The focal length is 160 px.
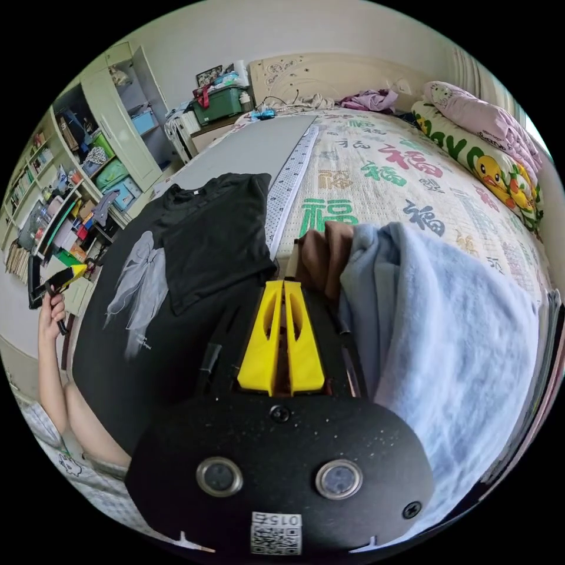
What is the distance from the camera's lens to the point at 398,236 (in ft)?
0.30

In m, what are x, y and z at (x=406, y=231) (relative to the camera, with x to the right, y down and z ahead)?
(0.085, -0.036, 0.088)

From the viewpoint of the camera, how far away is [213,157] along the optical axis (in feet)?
1.62

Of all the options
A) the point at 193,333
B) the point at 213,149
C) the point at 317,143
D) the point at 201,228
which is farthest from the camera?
the point at 213,149

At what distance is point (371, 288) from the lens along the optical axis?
0.324 ft

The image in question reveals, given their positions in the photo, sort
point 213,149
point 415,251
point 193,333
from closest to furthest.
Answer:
point 415,251
point 193,333
point 213,149

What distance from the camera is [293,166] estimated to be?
33.6 centimetres

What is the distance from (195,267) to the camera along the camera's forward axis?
8.80 inches

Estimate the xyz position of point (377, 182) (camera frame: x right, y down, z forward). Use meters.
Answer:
(0.199, -0.209, 0.261)

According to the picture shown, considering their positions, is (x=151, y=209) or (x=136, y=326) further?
(x=151, y=209)

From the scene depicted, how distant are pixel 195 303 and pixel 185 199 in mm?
300

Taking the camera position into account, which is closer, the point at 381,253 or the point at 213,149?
the point at 381,253

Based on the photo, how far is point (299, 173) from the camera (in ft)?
1.04

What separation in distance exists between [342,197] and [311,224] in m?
0.09

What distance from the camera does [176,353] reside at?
0.17 m

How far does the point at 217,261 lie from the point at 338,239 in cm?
16.1

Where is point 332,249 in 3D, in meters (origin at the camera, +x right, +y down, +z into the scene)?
(0.044, -0.030, 0.131)

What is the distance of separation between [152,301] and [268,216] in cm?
23.6

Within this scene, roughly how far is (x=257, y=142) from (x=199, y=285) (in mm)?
602

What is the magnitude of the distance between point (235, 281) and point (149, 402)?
201 millimetres

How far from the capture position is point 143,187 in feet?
4.84

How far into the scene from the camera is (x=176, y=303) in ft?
0.66

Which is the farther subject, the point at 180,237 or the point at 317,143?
the point at 317,143
